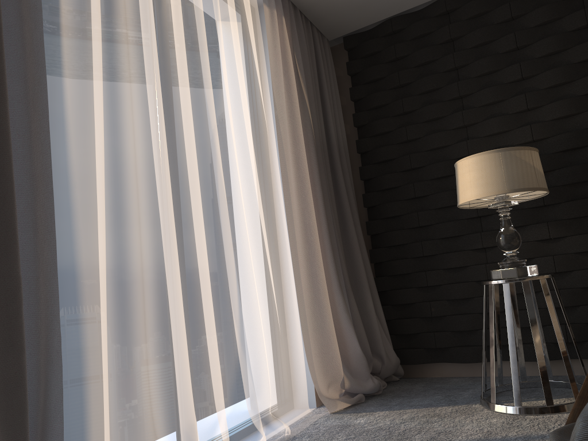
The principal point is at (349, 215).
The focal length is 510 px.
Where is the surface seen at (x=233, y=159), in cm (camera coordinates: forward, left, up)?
(233, 54, 26)

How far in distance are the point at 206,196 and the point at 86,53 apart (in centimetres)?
73

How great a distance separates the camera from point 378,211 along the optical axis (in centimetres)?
355

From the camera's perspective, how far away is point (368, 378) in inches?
115

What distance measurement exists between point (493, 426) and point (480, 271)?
3.81ft

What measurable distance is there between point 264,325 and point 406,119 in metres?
1.81

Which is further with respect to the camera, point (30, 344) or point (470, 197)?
point (470, 197)

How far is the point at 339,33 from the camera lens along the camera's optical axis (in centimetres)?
372

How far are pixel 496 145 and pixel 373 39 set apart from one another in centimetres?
121

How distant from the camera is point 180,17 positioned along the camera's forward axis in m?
2.08

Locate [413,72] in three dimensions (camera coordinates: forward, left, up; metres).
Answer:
(3.48, -0.44, 0.99)

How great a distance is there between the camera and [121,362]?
1613mm

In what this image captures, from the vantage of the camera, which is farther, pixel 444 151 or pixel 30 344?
pixel 444 151

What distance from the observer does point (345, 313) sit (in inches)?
113

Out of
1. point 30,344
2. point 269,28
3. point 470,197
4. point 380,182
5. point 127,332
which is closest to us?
point 30,344

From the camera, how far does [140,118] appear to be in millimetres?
1828

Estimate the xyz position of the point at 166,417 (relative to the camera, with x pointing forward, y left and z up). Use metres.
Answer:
(1.74, 0.63, -0.70)

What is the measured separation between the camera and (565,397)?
249cm

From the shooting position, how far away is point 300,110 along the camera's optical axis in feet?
10.0

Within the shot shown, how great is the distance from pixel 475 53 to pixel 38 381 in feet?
9.76

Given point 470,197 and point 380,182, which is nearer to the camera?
point 470,197

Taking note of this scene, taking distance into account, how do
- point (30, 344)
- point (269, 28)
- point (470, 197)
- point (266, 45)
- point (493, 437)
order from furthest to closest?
point (266, 45), point (269, 28), point (470, 197), point (493, 437), point (30, 344)

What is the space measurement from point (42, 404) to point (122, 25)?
4.14ft
